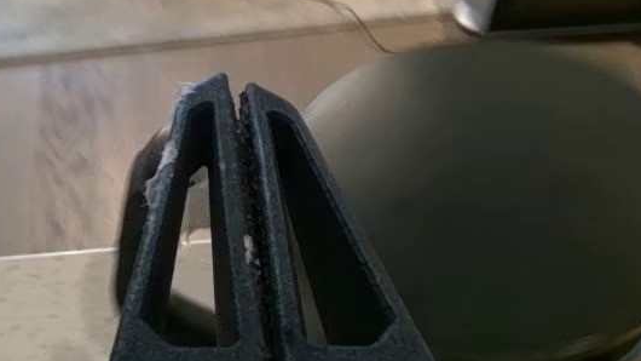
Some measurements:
Compared with the surface at (623, 322), is the surface at (589, 11) closer to the camera?
[A] No
[B] Yes
[A] No
Give me the direct distance from the surface at (10, 310) to the surface at (623, 322).
[A] 320 millimetres
[B] 611 millimetres
[A] 320 millimetres
the depth at the surface at (38, 132)?
[A] 2896 millimetres
[B] 1559 millimetres
[C] 10000 millimetres
[D] 5382 millimetres
[B] 1559 millimetres
quick q: the surface at (633, 219) farther from cam than the surface at (10, 310)?
[A] Yes
[B] No
[B] No
